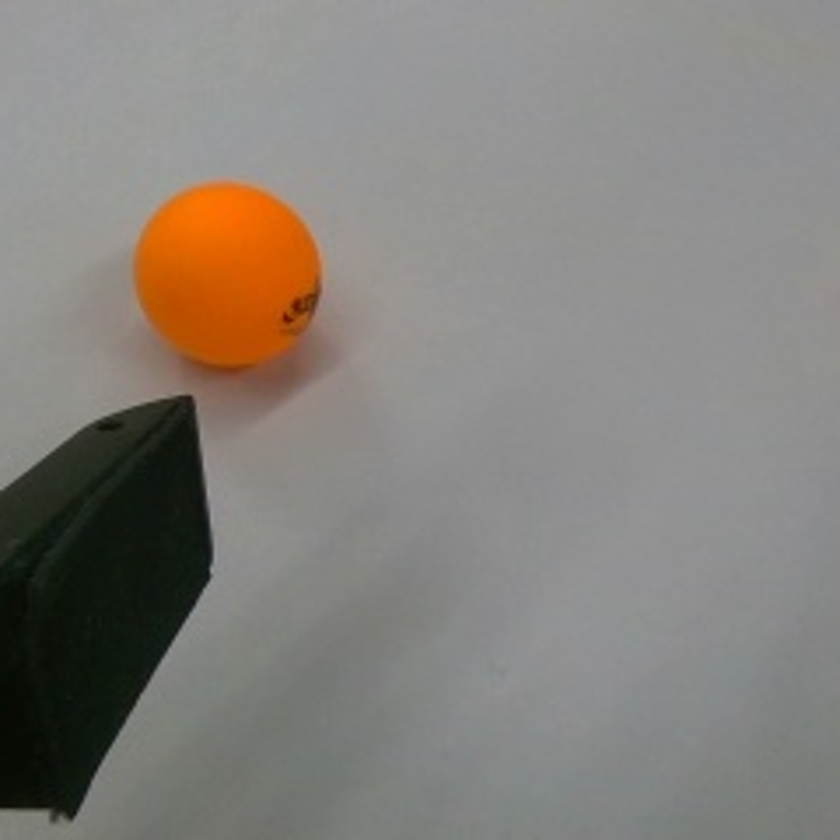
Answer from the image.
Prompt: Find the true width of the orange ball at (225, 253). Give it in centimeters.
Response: 3.9 cm.

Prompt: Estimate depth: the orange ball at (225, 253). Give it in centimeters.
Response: 15.6 cm.

